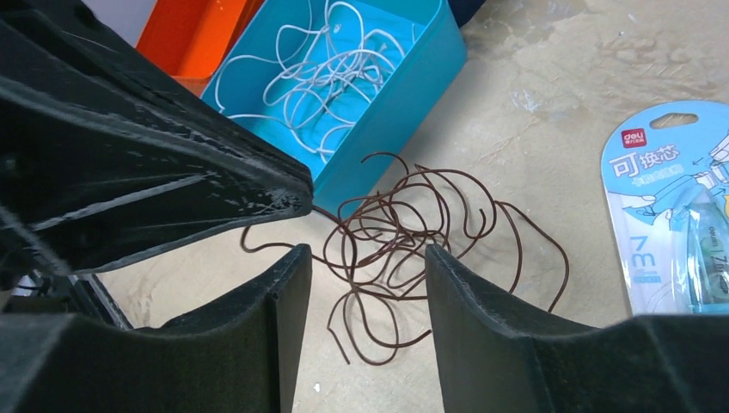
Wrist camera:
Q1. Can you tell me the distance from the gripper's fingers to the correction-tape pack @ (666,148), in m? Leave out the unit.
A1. 0.193

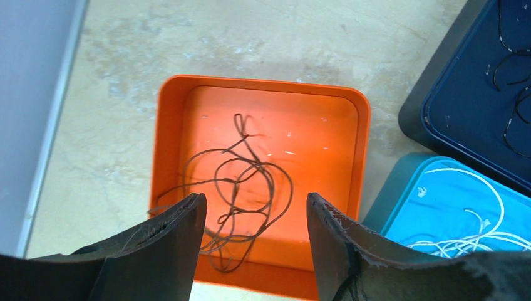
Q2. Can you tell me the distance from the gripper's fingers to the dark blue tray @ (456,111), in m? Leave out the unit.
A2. 0.227

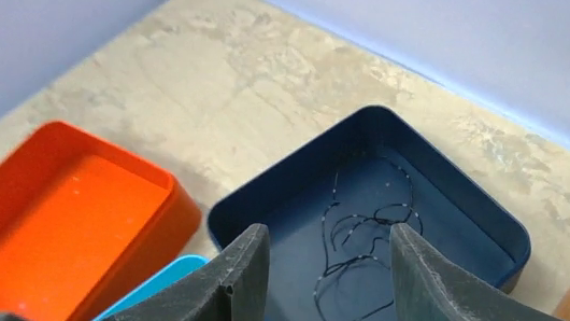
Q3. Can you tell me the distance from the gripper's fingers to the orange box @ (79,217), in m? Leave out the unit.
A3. 0.397

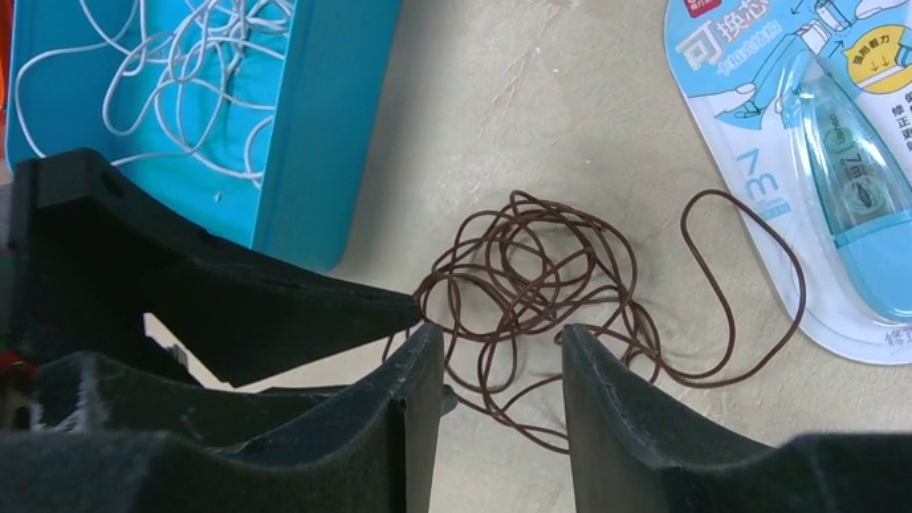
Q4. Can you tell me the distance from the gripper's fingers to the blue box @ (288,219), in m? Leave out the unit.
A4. 0.143

